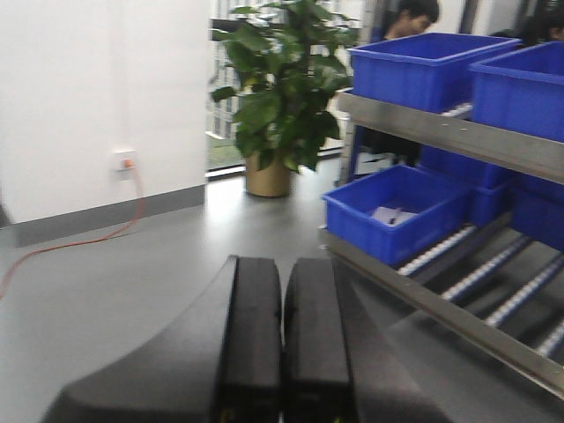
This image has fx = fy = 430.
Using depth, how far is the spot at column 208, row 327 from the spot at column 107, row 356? approximately 5 ft
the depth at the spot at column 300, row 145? approximately 7 ft
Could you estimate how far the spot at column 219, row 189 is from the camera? approximately 8 ft
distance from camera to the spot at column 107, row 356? approximately 4 ft
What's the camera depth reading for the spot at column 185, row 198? approximately 7 ft
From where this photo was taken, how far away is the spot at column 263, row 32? approximately 7 ft
